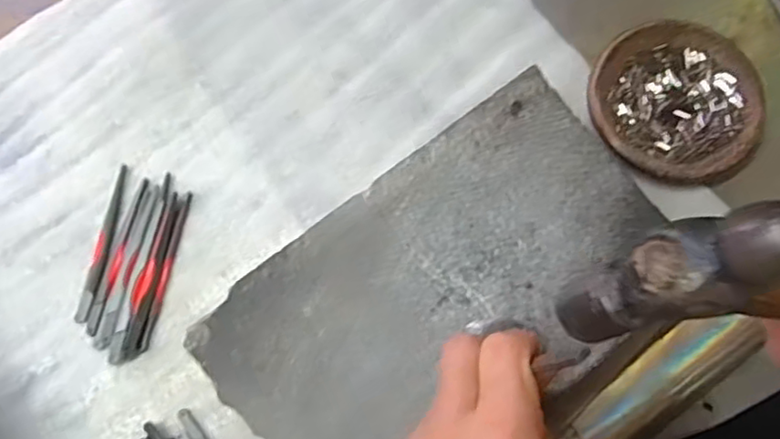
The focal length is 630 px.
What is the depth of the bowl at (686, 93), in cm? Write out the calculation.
Edge pixels: (586, 99), (765, 99)
True size ≈ 11.8 cm
Size in the image = 765 − 586 = 179 px
Depth = focal length × true size ÷ size in the image = 630 × 11.8 ÷ 179 = 41.5 cm
